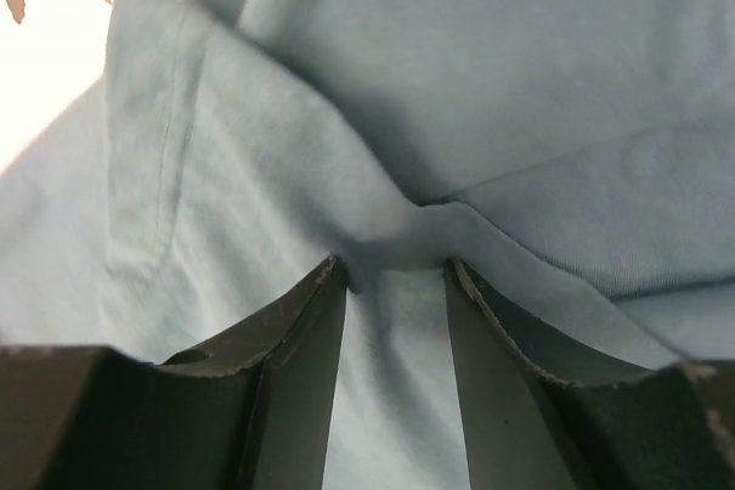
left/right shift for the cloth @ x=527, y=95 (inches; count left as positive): -1.3
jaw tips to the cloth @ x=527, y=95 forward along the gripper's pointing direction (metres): 0.016
